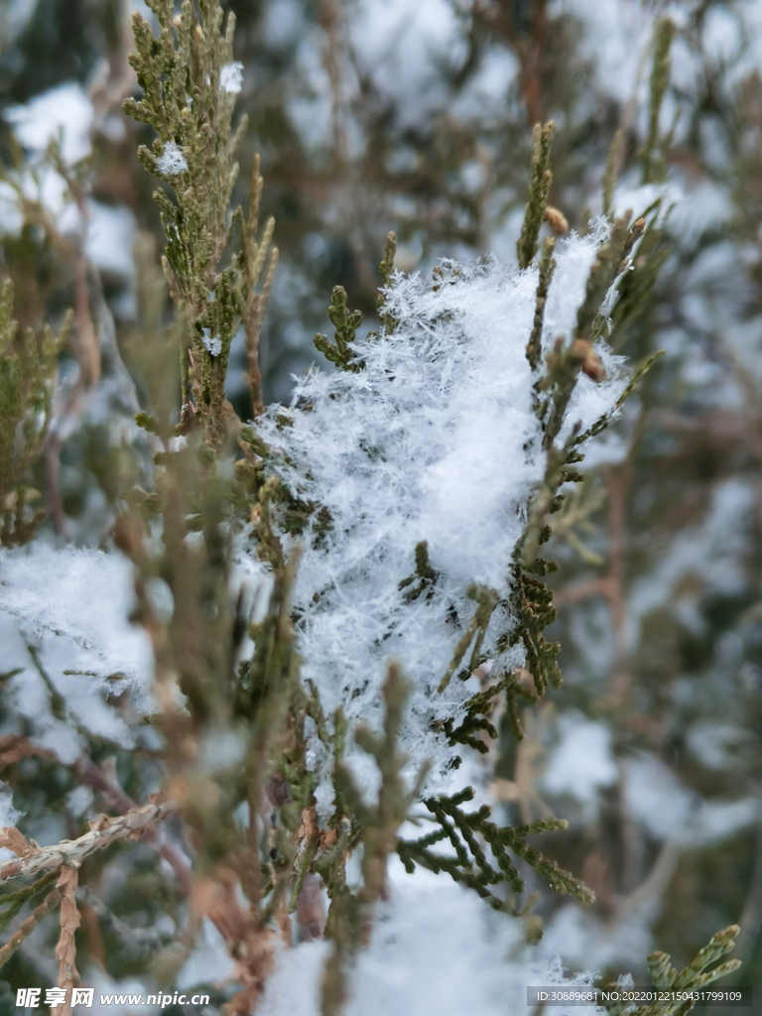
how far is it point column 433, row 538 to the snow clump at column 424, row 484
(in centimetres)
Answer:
0.6 centimetres
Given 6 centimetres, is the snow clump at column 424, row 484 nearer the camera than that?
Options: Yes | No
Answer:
No
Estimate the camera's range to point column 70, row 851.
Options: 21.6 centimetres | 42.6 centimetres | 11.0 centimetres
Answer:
11.0 centimetres
